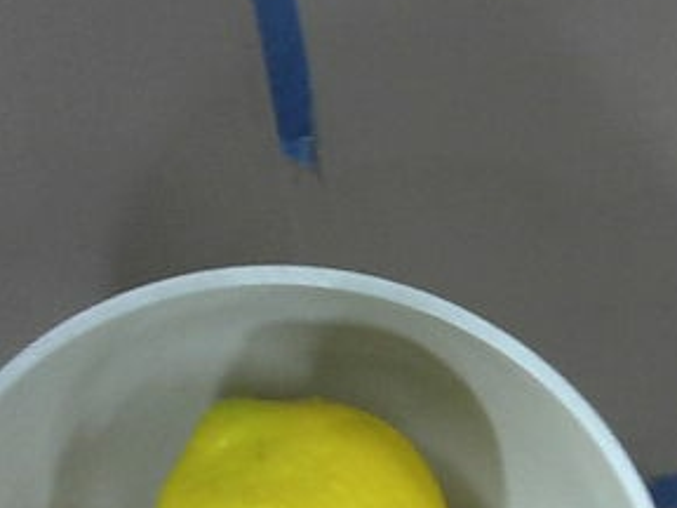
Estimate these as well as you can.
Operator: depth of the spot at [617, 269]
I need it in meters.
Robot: Close to 0.259 m.
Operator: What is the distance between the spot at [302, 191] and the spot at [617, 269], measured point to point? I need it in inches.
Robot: That's roughly 3.1 in.
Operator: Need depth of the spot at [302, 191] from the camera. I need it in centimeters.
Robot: I'd say 26.5 cm.
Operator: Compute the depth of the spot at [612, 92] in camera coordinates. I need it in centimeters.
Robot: The depth is 25.4 cm.
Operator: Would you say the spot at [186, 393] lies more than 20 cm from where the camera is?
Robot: Yep
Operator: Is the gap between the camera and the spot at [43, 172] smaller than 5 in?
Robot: Nope
